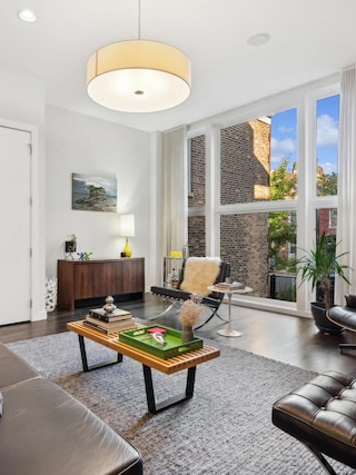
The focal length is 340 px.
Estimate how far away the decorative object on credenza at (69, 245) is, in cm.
542.2
